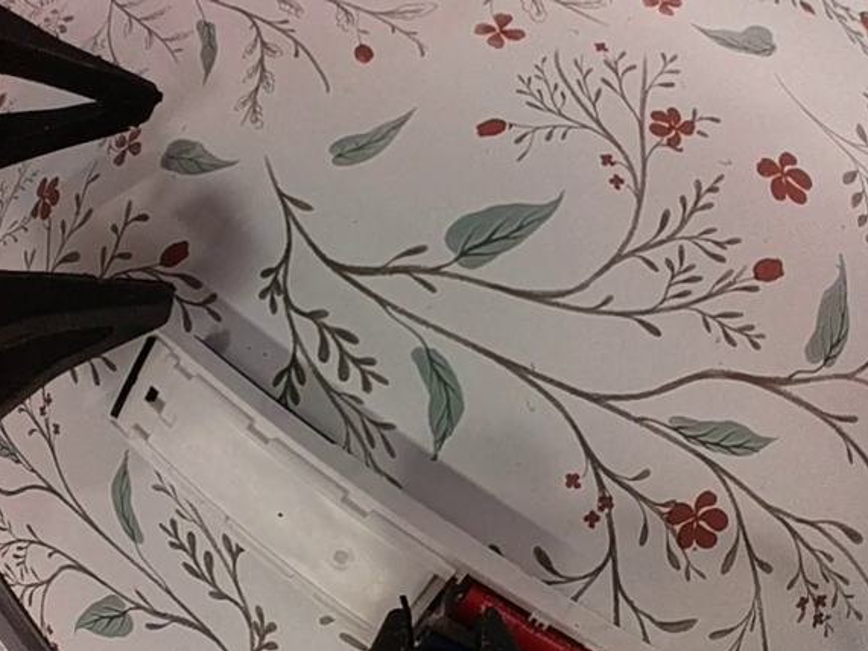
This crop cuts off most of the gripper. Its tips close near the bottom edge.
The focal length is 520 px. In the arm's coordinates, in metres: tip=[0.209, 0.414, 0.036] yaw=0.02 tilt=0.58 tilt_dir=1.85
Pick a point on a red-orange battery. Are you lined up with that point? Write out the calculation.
Red-orange battery: pixel (543, 642)
Spot straight below the gripper: (460, 586)
Offset right in the image ≈ 0.020 m
Offset up in the image ≈ -0.004 m
Image right, in the arm's axes = (cos(yaw), sin(yaw)) = (cos(0.02), sin(0.02)) = (1.000, 0.020)
Image up, in the arm's axes = (-sin(yaw), cos(yaw)) = (-0.020, 1.000)
Move = offset right · image right + offset up · image up = 0.020 · (1.000, 0.020) + (-0.004) · (-0.020, 1.000) = (0.020, -0.004) m
New position = tip + move = (0.209, 0.414) + (0.020, -0.004) = (0.229, 0.410) m
Distance to move = √(0.020² + (-0.004)²) = 0.02040 m
Lined up (within 0.02 m)? 0.02040 ≥ 0.02, so no
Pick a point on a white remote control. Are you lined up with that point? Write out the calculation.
White remote control: pixel (281, 487)
Spot straight below the gripper: (460, 586)
Offset right in the image ≈ -0.034 m
Offset up in the image ≈ 0.028 m
Image right, in the arm's axes = (cos(yaw), sin(yaw)) = (cos(0.02), sin(0.02)) = (1.000, 0.020)
Image up, in the arm's axes = (-sin(yaw), cos(yaw)) = (-0.020, 1.000)
Move = offset right · image right + offset up · image up = -0.034 · (1.000, 0.020) + 0.028 · (-0.020, 1.000) = (-0.035, 0.027) m
New position = tip + move = (0.209, 0.414) + (-0.035, 0.027) = (0.174, 0.441) m
Distance to move = √((-0.035)² + 0.027²) = 0.044 m
Lined up (within 0.02 m)? 0.044 ≥ 0.02, so no
